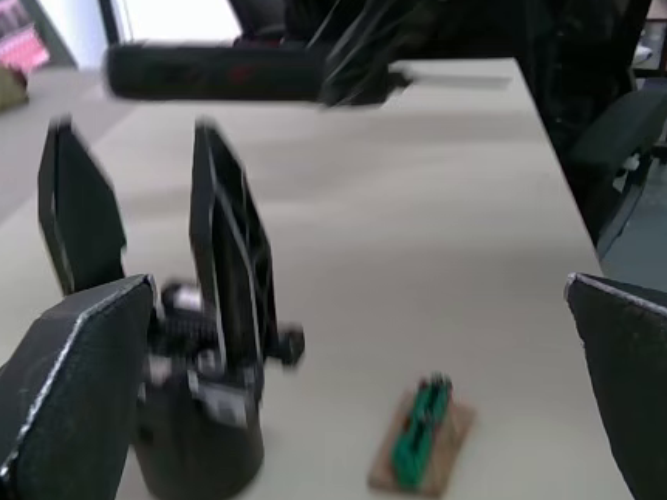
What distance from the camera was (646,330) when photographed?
8.0 cm

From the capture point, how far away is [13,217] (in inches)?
17.06

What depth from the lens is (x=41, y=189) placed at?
18.5 centimetres

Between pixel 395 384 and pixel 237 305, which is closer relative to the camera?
pixel 237 305

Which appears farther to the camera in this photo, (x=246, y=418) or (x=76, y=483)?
(x=246, y=418)

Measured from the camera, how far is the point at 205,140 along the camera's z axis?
0.552ft

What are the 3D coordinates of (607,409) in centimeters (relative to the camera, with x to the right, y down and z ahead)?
(4.0, 2.3, 8.9)

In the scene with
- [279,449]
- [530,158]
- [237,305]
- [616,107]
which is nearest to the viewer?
[237,305]

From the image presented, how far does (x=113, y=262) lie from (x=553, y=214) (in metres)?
0.29

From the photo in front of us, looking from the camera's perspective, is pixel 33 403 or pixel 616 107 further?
pixel 616 107

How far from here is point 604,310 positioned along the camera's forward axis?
0.09m

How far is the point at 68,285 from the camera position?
19.2cm

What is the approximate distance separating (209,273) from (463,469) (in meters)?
0.13

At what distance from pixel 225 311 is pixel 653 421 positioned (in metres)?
0.13

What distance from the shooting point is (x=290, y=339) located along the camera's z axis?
20.8 cm

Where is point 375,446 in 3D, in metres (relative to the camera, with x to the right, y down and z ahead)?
(0.017, 0.078, 0.243)

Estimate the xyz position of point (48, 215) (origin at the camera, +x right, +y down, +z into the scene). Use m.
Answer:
(-0.087, -0.010, 0.183)

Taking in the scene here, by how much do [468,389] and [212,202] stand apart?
154 millimetres

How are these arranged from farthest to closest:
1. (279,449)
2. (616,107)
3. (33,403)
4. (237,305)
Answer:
(616,107) > (279,449) > (237,305) > (33,403)

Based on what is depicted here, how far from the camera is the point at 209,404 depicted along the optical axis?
192 mm

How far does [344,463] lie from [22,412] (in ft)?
0.62

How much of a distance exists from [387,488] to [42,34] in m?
1.07

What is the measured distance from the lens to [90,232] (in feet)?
0.63
